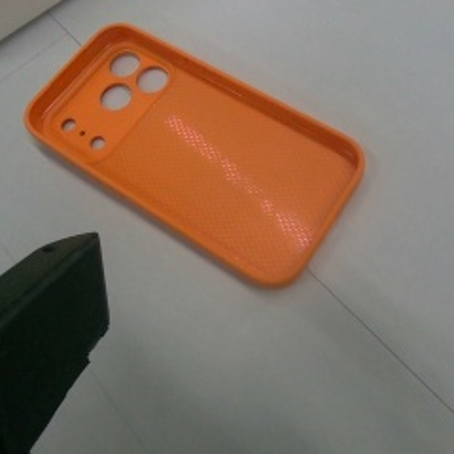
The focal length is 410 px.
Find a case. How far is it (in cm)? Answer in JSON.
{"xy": [199, 150], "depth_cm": 19.4}
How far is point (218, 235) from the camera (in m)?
0.179
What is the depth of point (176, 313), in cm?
17.0
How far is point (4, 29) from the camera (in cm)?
22.3
